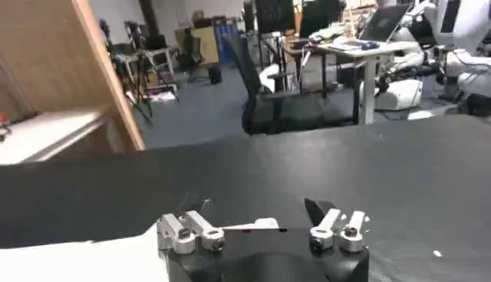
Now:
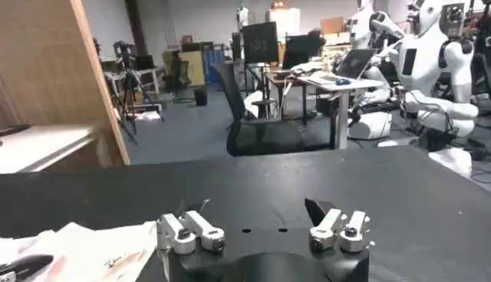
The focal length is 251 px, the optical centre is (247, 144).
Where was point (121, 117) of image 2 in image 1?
[136, 100]
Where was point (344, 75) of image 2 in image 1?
[370, 39]
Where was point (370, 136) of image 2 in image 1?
[398, 107]
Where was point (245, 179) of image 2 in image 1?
[262, 165]
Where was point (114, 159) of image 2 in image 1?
[127, 144]
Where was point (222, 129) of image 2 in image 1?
[238, 106]
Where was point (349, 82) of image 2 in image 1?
[377, 45]
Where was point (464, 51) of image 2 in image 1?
out of view
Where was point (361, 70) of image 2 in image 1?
[391, 31]
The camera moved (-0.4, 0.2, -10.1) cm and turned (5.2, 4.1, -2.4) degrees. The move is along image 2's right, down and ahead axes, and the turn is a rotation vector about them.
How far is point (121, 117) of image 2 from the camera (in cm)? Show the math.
In image 1: (136, 100)
Lens distortion: small
Without the rotation = (136, 100) rotated by (-5.2, -4.1, 2.4) degrees = (117, 117)
Shift in x = 117 − 121 = -4 px, too small to triangulate
Depth by eye ≈ 419.6 cm
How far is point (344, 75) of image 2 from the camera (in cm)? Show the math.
In image 1: (370, 39)
Lens distortion: small
Without the rotation = (370, 39) rotated by (-5.2, -4.1, 2.4) degrees = (349, 72)
Shift in x = 349 − 344 = 5 px, too small to triangulate
Depth by eye ≈ 182.0 cm
